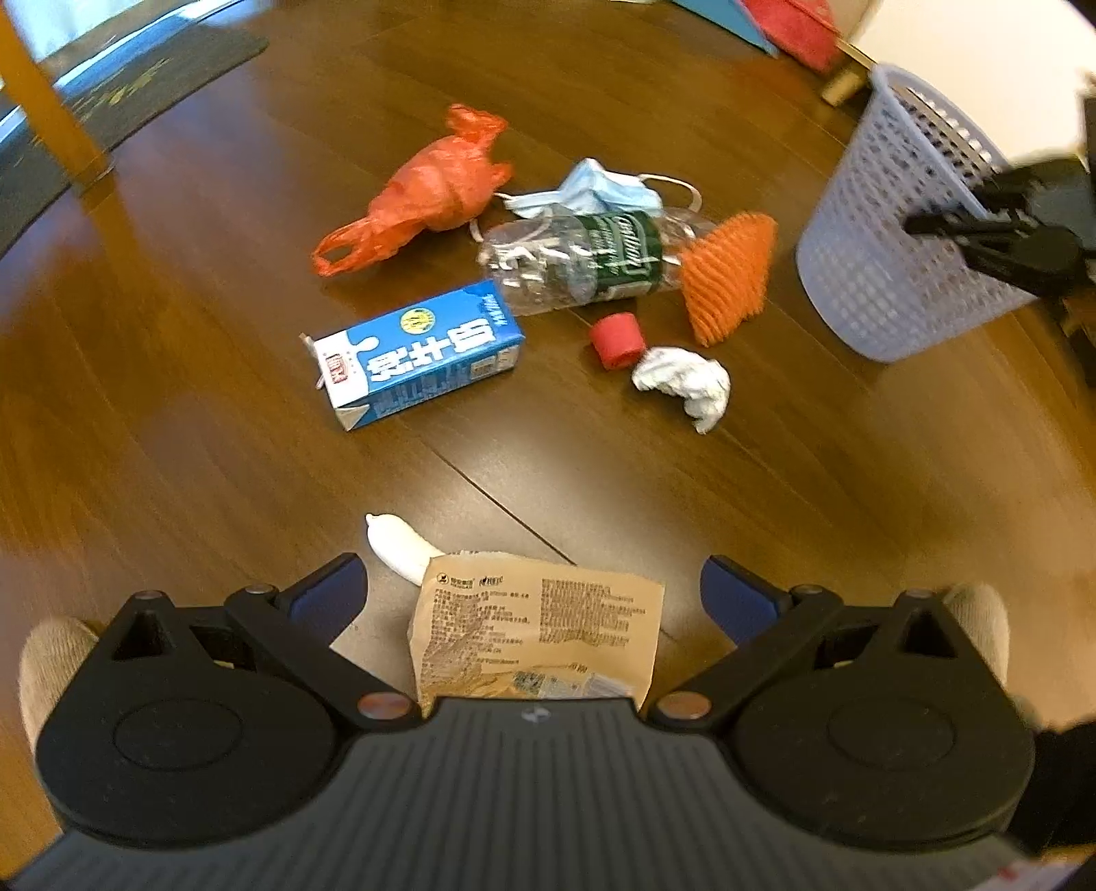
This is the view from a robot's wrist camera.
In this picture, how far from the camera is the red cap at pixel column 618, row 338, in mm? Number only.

332

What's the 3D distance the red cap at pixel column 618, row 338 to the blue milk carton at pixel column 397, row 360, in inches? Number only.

5.7

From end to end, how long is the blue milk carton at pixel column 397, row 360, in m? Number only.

0.121

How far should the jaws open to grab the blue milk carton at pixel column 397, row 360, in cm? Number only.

5.8

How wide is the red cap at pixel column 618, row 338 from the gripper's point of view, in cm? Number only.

3.3

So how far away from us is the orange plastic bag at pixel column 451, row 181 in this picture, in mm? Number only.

331

